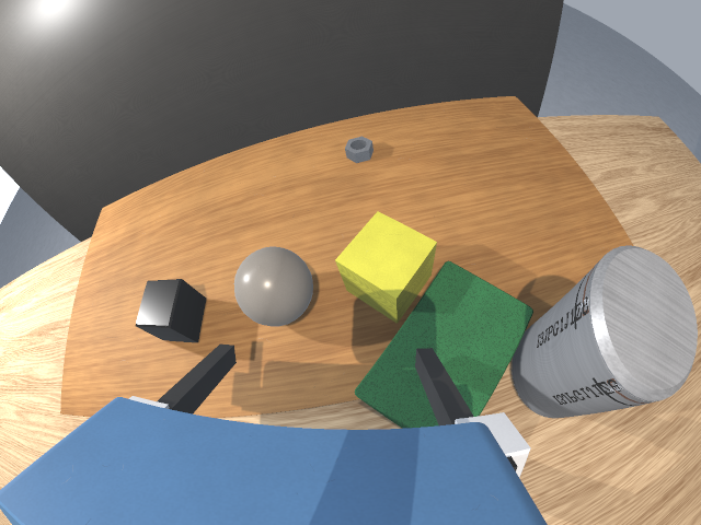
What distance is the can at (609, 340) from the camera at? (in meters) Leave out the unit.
0.084

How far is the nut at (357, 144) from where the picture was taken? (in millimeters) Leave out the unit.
308

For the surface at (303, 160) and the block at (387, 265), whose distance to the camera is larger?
surface at (303, 160)

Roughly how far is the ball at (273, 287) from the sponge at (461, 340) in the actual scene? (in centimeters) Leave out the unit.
12.1

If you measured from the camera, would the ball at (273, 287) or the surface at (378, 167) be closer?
ball at (273, 287)

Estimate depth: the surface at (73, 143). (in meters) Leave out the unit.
0.484

